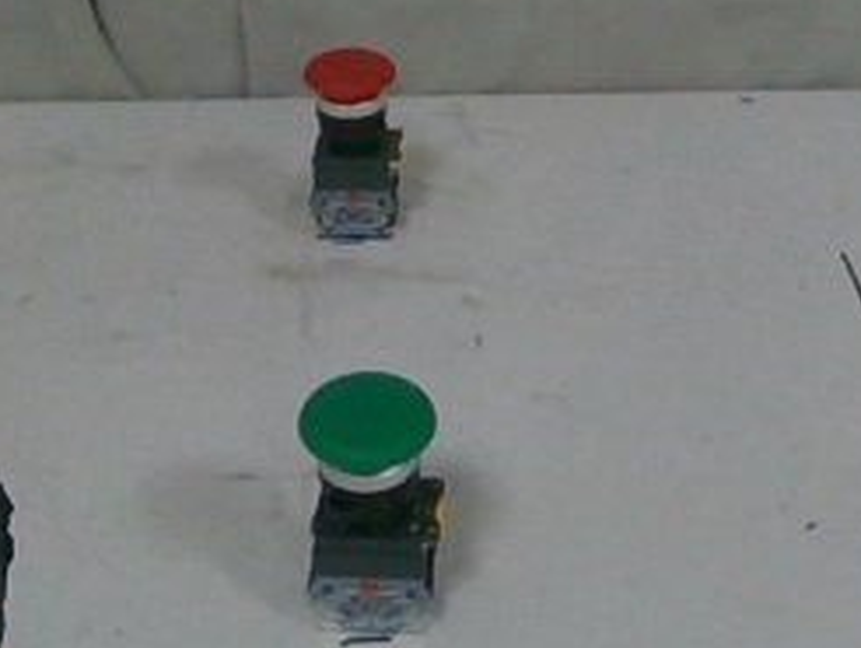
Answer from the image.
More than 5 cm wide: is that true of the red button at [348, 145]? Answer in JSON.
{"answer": false}
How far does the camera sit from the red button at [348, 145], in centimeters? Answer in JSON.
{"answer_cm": 57.2}
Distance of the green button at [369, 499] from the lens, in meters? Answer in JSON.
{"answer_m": 0.383}
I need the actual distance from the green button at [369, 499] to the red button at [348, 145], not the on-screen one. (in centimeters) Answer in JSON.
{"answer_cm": 21.4}
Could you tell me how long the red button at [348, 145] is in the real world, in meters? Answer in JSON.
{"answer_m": 0.081}
